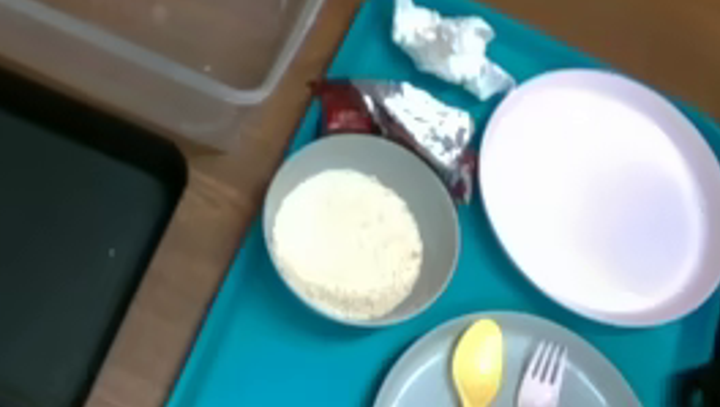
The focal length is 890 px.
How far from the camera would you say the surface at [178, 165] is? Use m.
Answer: 0.540 m.
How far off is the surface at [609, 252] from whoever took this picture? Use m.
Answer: 0.621 m.
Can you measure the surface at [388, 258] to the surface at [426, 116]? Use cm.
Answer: 10.0 cm.
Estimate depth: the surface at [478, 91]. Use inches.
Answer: 24.6 in.
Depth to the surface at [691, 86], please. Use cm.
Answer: 70.5 cm.
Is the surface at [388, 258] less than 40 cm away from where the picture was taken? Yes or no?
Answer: No.
